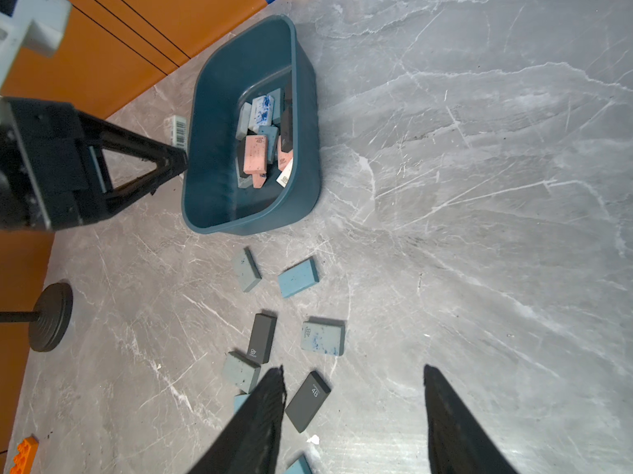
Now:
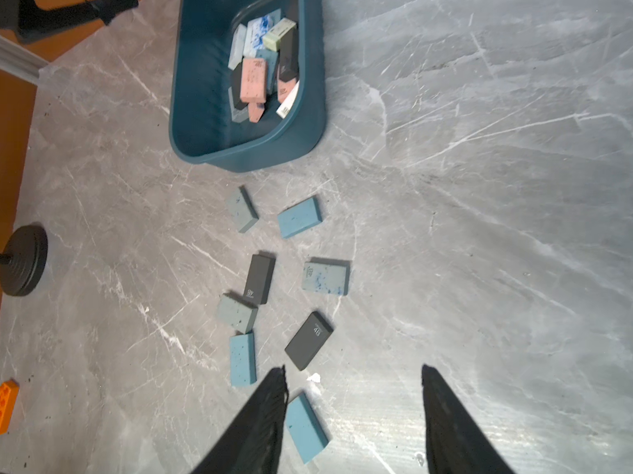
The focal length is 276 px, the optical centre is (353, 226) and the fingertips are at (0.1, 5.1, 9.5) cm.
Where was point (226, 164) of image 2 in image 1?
[232, 231]
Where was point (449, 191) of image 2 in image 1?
[434, 253]
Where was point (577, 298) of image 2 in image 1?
[560, 361]
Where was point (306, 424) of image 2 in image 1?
out of view
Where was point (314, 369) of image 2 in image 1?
[313, 430]
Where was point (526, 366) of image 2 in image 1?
[516, 431]
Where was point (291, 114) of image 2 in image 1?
[288, 186]
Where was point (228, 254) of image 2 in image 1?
[233, 312]
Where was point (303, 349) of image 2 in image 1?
[303, 410]
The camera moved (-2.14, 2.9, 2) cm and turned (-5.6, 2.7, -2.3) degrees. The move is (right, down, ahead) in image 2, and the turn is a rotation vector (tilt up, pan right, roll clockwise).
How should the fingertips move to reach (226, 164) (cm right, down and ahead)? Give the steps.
Match in image 1: (232, 231)
Lens distortion: small, but non-square pixels can throw off triangulation
Depth by eye ≈ 28.5 cm
Right of the camera ≈ -13.1 cm
Down from the camera ≈ -5.9 cm
Offset = (right, down, depth) − fingertips = (-13.1, -5.9, 28.5) − (0.1, 5.1, 9.5) = (-13.2, -11.0, 19.0) cm
Between the fingers? no
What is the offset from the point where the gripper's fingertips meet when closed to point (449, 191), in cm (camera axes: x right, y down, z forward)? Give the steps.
Match in image 1: (434, 253)
Lens distortion: small, but non-square pixels can throw off triangulation
Depth by eye ≈ 23.8 cm
Right of the camera ≈ 8.4 cm
Down from the camera ≈ -2.8 cm
Offset = (right, down, depth) − fingertips = (8.4, -2.8, 23.8) − (0.1, 5.1, 9.5) = (8.3, -7.9, 14.3) cm
Between the fingers? no
